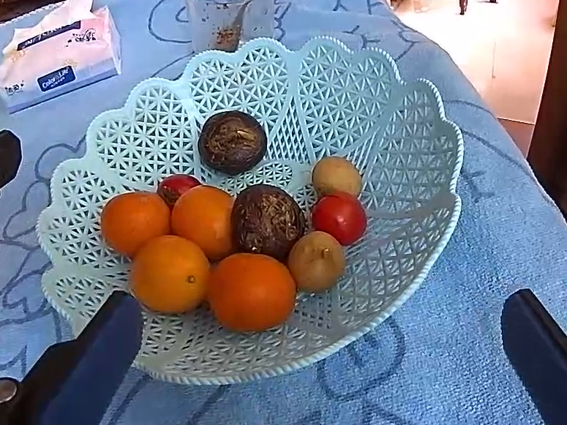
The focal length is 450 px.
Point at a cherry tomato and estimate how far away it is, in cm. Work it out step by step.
Position in the image: (336, 213)
Edge pixels: (316, 202), (365, 230)
Apparent size = √((365 - 316)² + (230 - 202)²) = 56 px
Physical size ≈ 2.7 cm
Depth = focal length · physical size / apparent size = 450 · 2.7 / 56 = 21.7 cm
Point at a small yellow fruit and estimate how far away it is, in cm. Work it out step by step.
Position in the image: (332, 174)
Edge pixels: (312, 176), (361, 176)
Apparent size = 361 - 312 = 49 px
Physical size ≈ 2.6 cm
Depth = focal length · physical size / apparent size = 450 · 2.6 / 49 = 23.9 cm
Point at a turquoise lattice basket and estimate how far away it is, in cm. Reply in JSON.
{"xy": [324, 98], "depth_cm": 27.6}
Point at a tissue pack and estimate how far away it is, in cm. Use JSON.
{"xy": [68, 52], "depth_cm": 36.4}
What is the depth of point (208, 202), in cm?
21.8
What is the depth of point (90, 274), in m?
0.201
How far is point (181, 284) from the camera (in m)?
0.186
